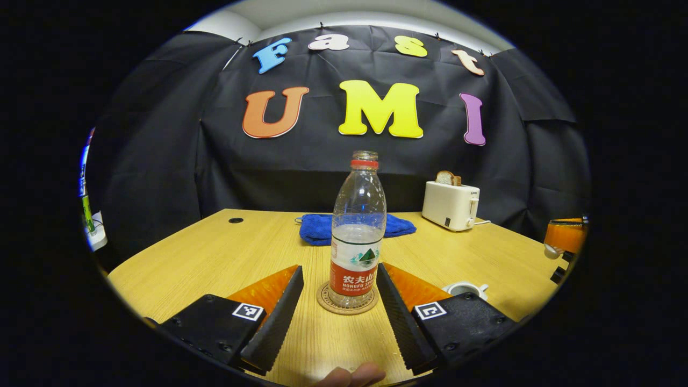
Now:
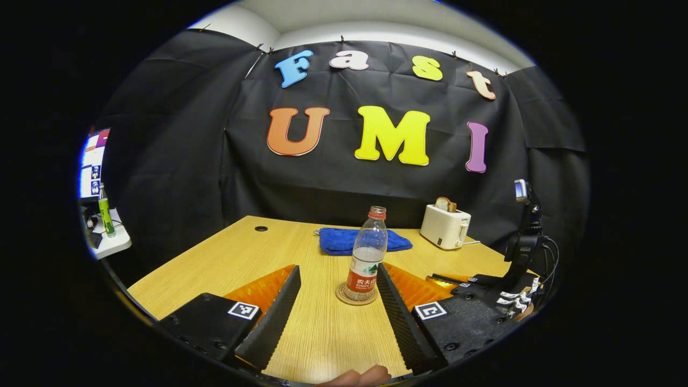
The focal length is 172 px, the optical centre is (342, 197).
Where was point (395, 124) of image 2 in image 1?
[382, 97]
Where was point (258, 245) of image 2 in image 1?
[228, 238]
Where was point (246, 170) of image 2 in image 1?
[223, 159]
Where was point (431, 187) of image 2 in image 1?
[429, 162]
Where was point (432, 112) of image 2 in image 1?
[421, 84]
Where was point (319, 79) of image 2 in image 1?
[298, 61]
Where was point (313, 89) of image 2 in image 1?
[291, 71]
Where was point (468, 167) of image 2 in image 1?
[467, 140]
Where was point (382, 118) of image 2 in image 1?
[367, 91]
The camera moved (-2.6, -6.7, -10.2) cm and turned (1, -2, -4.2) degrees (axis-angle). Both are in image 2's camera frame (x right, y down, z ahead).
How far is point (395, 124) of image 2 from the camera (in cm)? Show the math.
Same point in image 1: (382, 97)
Lens distortion: too large to triangulate
Depth ~ 65.9 cm
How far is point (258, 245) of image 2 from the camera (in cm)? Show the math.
Same point in image 1: (228, 238)
Lens distortion: too large to triangulate
Depth ~ 46.4 cm
